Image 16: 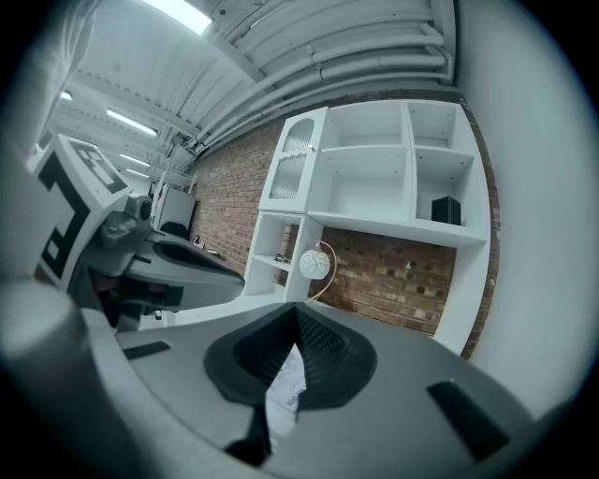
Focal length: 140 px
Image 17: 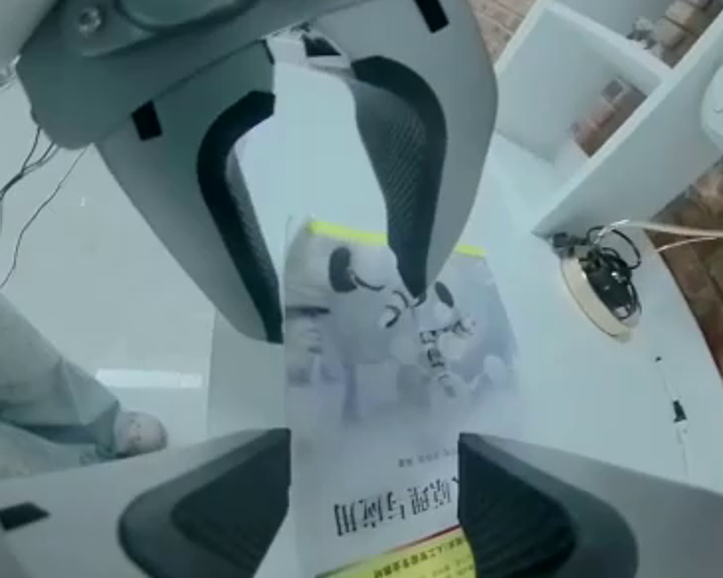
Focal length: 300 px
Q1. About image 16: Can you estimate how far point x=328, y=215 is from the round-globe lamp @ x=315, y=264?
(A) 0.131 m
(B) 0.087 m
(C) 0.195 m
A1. C

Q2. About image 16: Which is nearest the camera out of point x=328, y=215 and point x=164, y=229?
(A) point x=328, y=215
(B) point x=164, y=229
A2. A

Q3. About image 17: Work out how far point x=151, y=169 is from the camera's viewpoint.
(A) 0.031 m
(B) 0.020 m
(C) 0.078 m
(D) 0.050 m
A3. C

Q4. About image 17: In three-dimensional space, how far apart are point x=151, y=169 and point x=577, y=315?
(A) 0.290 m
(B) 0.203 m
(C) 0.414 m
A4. C

